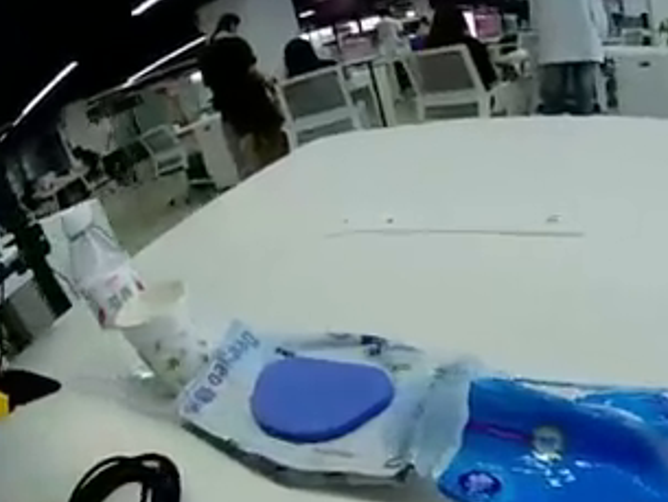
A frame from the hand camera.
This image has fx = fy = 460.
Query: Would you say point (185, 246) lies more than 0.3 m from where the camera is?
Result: Yes
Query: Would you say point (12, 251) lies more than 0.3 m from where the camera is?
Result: Yes
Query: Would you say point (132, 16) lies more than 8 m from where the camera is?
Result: No
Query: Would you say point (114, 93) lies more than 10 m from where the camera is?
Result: No
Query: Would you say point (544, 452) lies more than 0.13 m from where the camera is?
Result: Yes
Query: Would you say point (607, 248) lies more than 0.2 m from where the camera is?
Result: Yes
